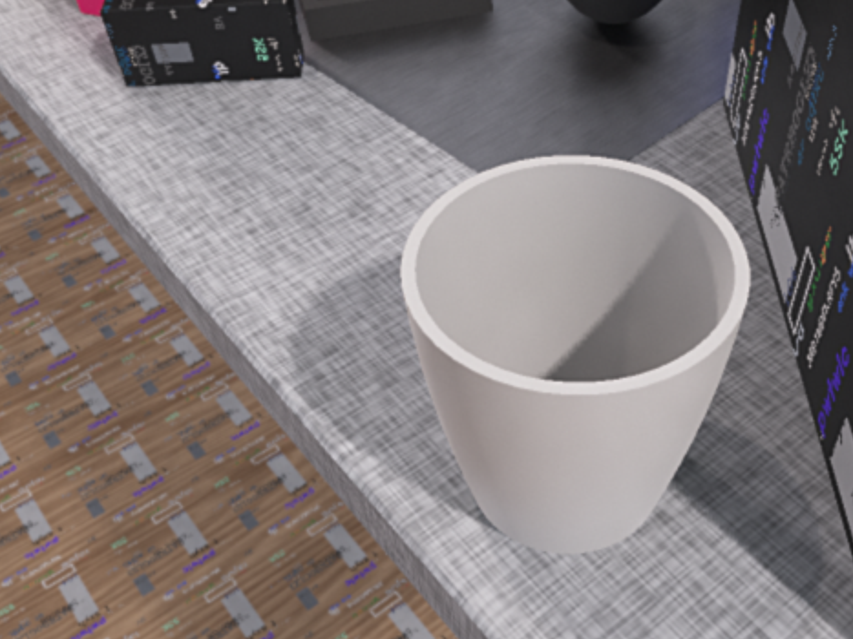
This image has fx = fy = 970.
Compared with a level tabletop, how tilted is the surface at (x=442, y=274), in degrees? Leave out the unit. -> 85
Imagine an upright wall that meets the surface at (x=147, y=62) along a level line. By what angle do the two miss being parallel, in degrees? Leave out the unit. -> 0
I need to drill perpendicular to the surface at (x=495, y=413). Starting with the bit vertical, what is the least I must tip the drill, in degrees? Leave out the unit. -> 86
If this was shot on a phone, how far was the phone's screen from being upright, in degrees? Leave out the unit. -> 46
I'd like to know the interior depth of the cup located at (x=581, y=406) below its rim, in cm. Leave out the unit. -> 7.9
